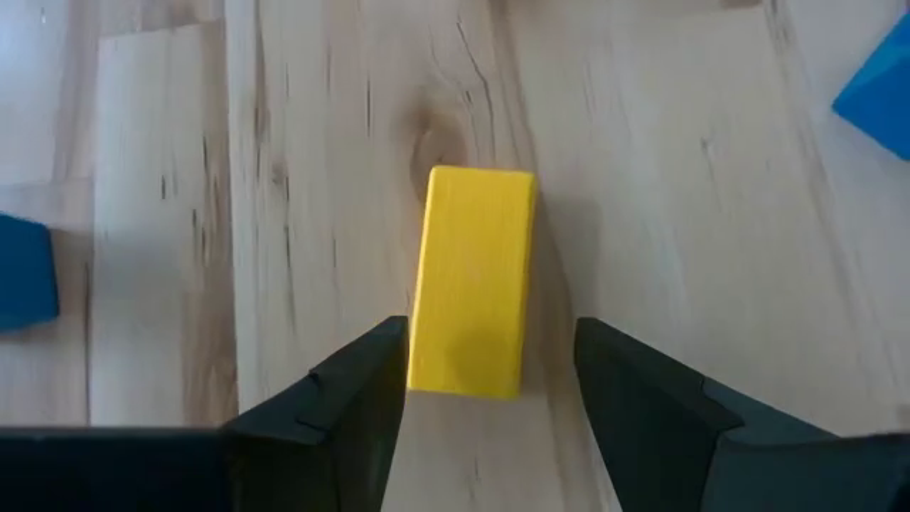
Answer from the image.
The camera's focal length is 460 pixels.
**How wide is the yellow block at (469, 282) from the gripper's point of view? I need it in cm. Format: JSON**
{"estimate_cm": 2.8}

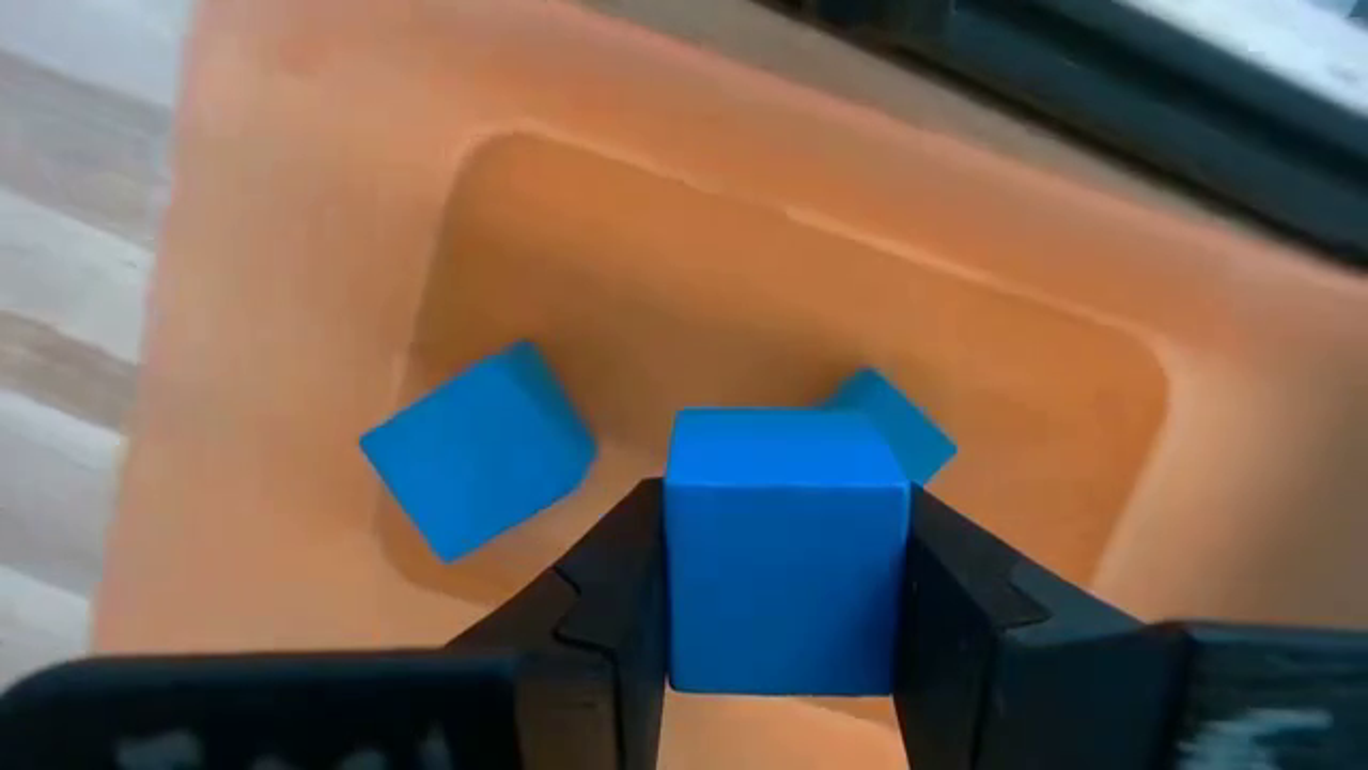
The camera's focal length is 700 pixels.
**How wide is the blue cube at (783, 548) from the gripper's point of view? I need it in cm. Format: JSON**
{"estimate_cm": 2.9}

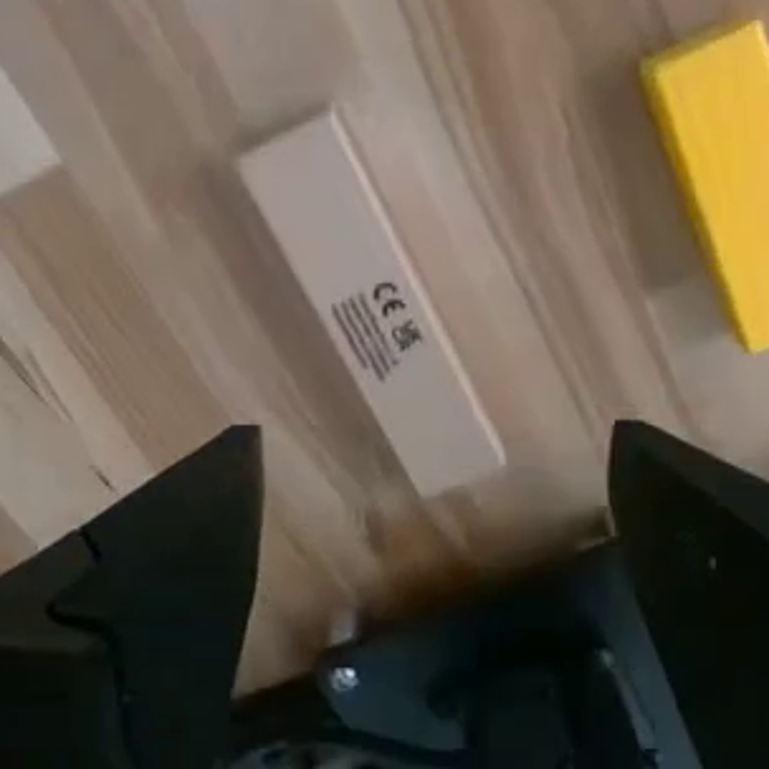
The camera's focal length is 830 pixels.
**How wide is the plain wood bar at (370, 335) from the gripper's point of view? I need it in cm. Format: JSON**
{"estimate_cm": 3.1}

